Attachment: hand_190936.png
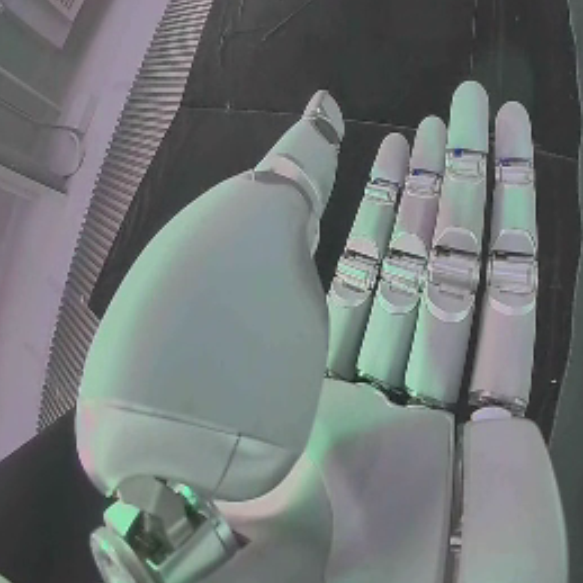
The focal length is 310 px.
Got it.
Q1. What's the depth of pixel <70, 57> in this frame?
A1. 133.3 centimetres

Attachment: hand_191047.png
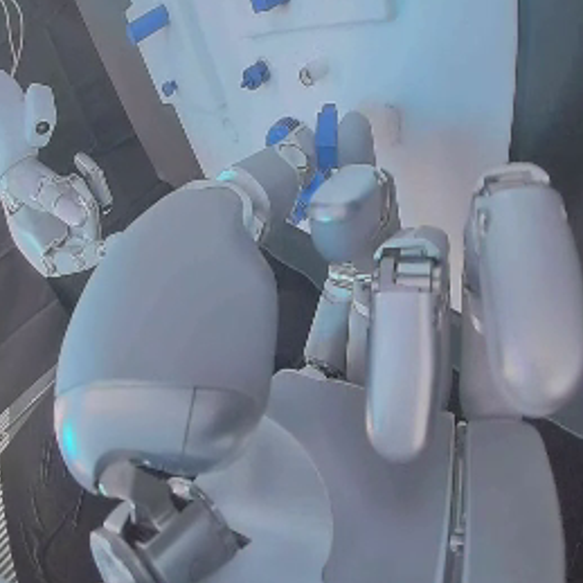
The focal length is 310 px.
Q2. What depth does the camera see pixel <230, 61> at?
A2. 21.3 centimetres

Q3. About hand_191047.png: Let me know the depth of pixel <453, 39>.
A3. 9.6 centimetres

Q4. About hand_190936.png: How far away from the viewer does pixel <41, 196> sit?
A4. 134.1 centimetres

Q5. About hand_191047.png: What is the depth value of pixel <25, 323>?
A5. 93.9 centimetres

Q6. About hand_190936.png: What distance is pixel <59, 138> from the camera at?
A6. 136.2 centimetres

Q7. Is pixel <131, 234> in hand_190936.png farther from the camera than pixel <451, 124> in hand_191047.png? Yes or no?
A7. yes

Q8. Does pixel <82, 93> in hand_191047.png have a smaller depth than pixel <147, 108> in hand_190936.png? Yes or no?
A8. yes

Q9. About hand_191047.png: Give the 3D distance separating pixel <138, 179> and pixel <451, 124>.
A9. 127.2 centimetres

